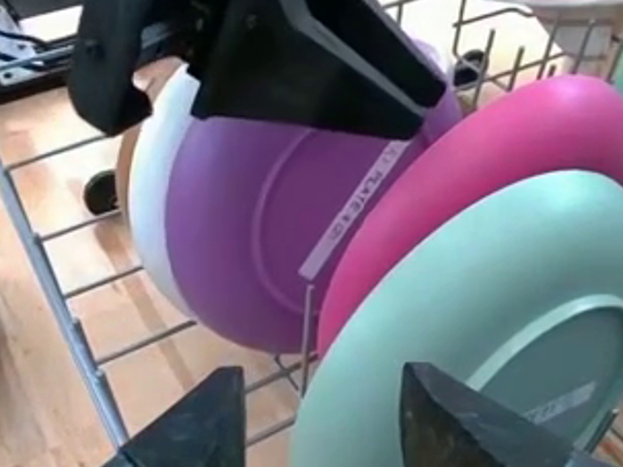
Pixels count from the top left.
Need depth of the spot at pixel (97, 157) from the camera.
A: 2.671 m B: 1.308 m C: 0.641 m D: 5.454 m

C: 0.641 m

Which would the camera see as farther away: the spot at pixel (9, 317) or the spot at pixel (258, 326)?
A: the spot at pixel (258, 326) B: the spot at pixel (9, 317)

B: the spot at pixel (9, 317)

the depth at the spot at pixel (62, 373)?
A: 0.714 m B: 0.451 m C: 1.129 m

B: 0.451 m

Along the viewing direction, how far away is the spot at pixel (91, 321)?
A: 0.486 m B: 0.947 m

A: 0.486 m

